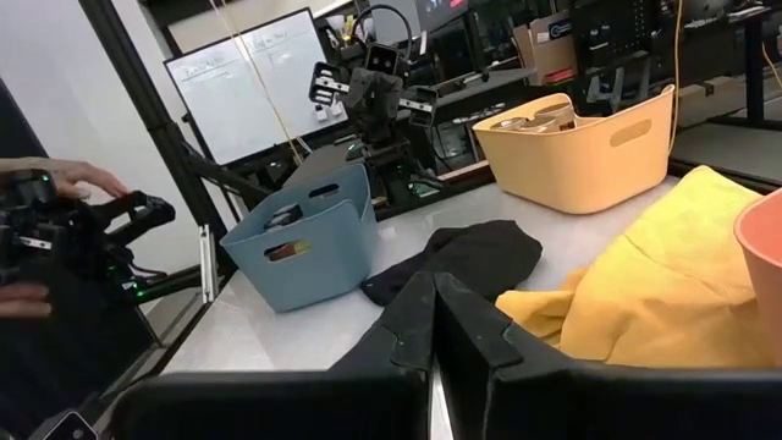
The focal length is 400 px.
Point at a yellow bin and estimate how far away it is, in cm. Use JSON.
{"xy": [579, 169], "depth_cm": 47.4}
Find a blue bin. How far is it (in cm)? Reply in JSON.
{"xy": [310, 276], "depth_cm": 50.9}
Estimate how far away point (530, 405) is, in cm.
4.6
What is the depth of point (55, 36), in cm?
234.5
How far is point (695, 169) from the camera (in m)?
0.455
